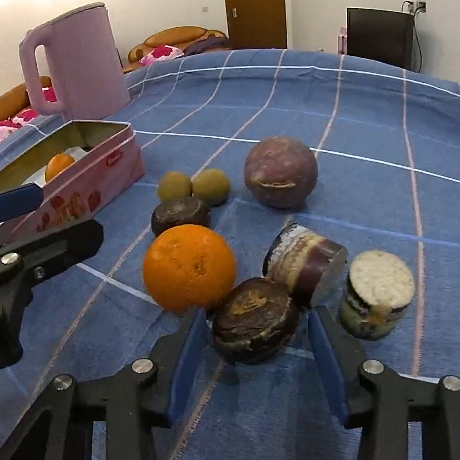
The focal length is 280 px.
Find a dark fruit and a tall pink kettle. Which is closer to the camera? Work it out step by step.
Dark fruit: pixel (257, 317), depth ≈ 10.7 cm
Tall pink kettle: pixel (88, 82), depth ≈ 35.0 cm
Compare the depths: 10.7 < 35.0
Closer to the camera: dark fruit
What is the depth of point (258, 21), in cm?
319.9
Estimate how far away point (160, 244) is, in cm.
12.9
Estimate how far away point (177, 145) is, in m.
0.272
